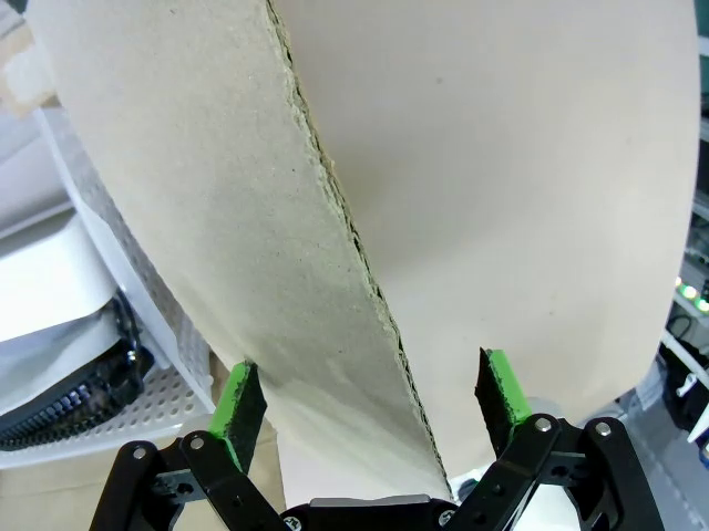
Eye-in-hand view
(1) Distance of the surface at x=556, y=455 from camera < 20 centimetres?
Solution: yes
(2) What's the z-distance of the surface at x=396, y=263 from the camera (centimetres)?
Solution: 29.8 centimetres
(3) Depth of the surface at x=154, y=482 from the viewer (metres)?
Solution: 0.091 metres
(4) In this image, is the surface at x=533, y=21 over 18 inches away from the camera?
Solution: no
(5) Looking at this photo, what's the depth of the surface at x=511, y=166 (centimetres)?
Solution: 27.6 centimetres
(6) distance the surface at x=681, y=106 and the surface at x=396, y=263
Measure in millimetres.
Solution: 326 millimetres
